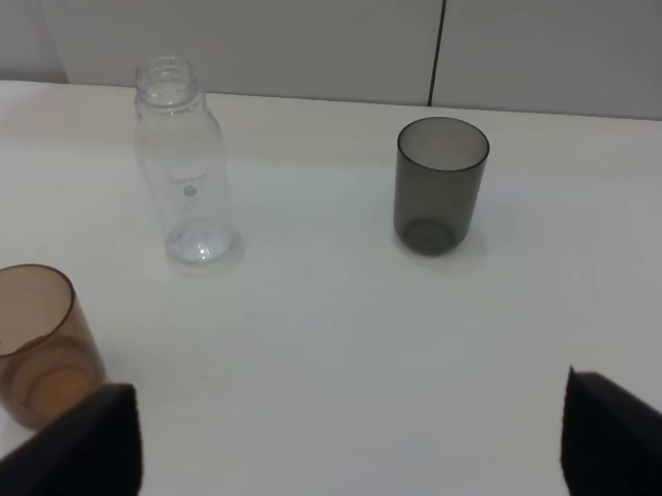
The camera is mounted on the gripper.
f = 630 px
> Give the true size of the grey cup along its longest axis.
About 11.6 cm
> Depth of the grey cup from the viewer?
About 47.9 cm
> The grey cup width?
About 6.5 cm
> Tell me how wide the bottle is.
About 6.0 cm
